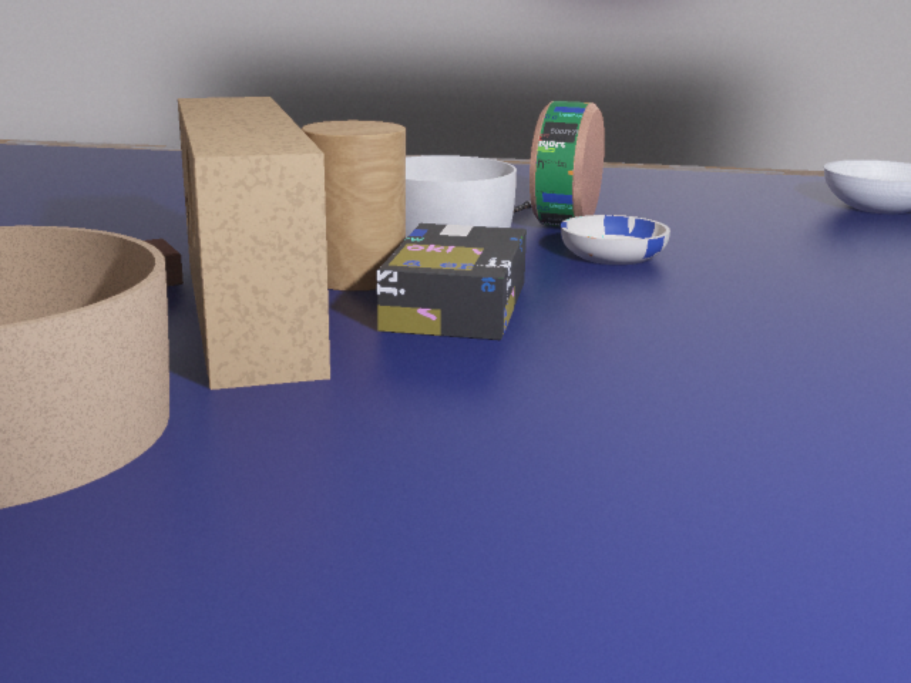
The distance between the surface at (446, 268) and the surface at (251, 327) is 4 inches.
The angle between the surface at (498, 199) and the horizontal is 88°.
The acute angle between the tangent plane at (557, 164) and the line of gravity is 10°.
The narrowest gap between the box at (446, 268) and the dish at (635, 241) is 2 inches.
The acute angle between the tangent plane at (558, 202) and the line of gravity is 26°.
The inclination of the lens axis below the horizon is 20°.
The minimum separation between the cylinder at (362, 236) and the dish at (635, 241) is 4 inches.
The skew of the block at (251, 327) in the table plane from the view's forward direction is 16°.
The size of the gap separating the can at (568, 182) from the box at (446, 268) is 4 inches.
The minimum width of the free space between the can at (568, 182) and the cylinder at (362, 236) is 5 inches.
